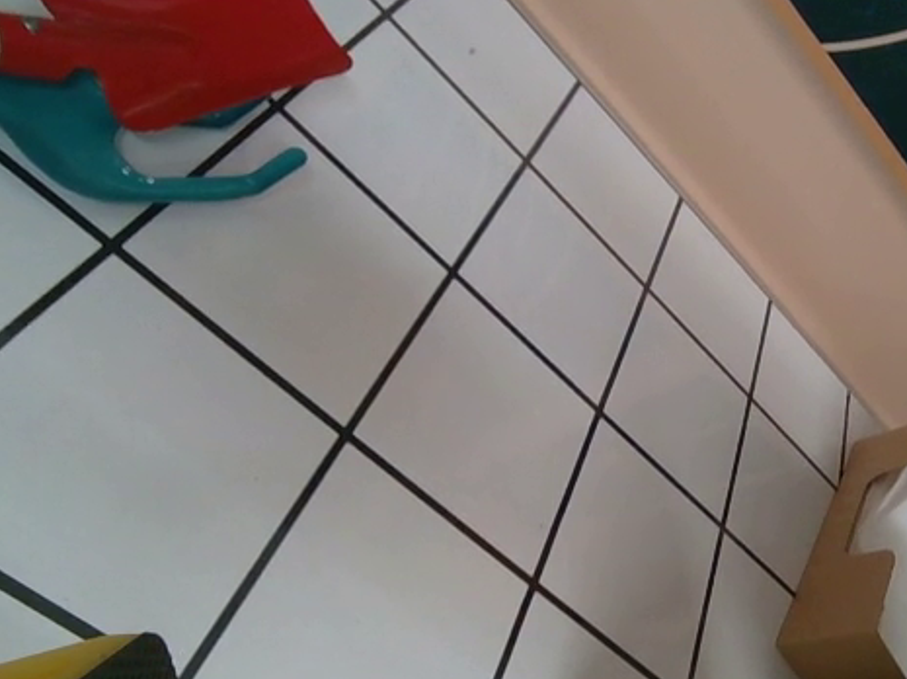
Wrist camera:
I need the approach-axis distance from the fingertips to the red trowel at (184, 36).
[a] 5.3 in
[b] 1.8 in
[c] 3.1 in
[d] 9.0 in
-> [d]
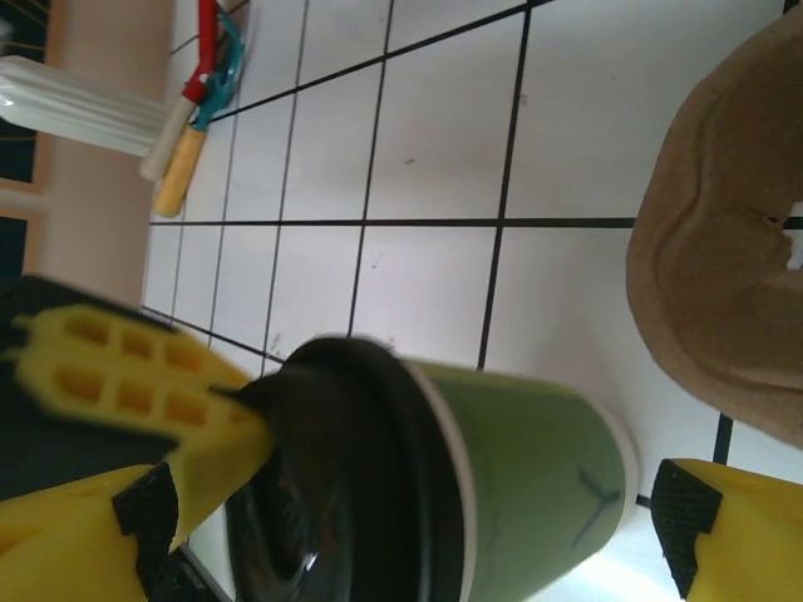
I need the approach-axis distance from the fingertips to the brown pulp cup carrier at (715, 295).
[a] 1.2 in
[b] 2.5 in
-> [b]
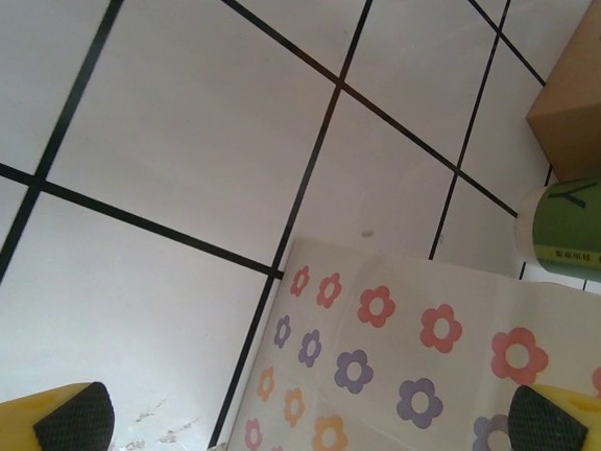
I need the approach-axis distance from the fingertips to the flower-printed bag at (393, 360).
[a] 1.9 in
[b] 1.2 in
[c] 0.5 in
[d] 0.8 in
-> [b]
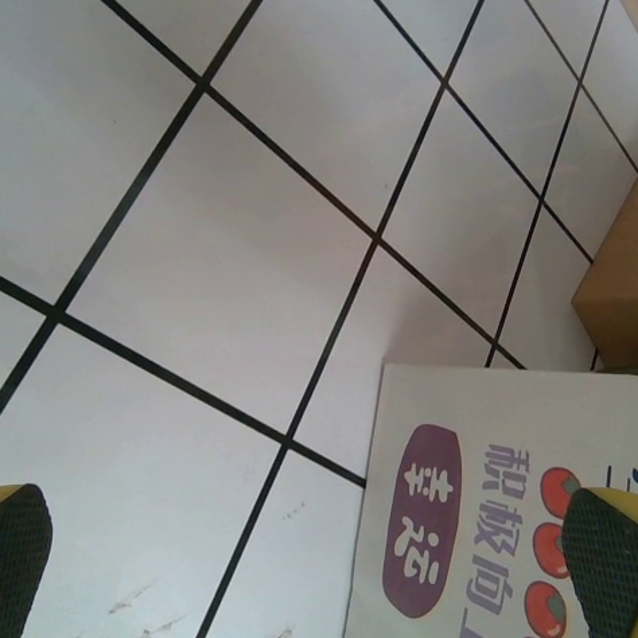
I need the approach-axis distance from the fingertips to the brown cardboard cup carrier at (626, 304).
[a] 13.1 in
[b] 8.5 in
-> [b]
